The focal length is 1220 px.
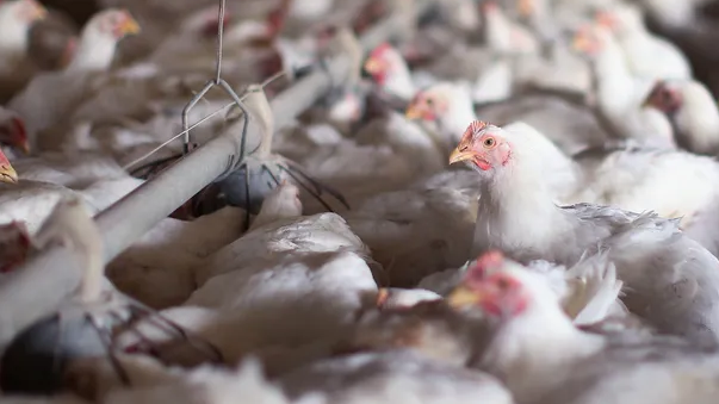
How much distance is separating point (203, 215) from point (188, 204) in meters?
0.09

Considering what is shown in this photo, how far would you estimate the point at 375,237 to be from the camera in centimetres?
351

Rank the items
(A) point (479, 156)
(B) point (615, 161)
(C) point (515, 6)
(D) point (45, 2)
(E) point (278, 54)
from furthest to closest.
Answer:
(D) point (45, 2) → (C) point (515, 6) → (E) point (278, 54) → (B) point (615, 161) → (A) point (479, 156)

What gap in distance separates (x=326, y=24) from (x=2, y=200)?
4.18m

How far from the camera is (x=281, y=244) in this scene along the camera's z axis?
122 inches

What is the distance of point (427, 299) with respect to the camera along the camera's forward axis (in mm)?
2628

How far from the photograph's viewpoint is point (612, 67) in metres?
5.67

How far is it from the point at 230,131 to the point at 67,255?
1253 millimetres

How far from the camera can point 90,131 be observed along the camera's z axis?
483 cm

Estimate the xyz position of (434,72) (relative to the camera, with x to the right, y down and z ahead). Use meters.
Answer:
(0.40, -0.69, 6.45)

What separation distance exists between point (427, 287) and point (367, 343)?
60 centimetres

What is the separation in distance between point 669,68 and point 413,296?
4.56 metres

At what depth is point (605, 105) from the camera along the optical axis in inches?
219

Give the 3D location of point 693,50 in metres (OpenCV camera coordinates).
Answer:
(2.39, -1.09, 8.52)

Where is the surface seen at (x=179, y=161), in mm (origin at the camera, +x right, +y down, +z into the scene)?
(-464, -106, 3227)

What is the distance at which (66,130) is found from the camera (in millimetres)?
5108

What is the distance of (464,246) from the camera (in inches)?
140

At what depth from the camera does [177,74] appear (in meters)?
5.62

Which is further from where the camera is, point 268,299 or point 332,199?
point 332,199

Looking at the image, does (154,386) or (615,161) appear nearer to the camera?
(154,386)

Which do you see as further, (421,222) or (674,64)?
(674,64)

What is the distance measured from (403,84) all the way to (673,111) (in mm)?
1234

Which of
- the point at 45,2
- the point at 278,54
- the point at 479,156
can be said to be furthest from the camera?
the point at 45,2
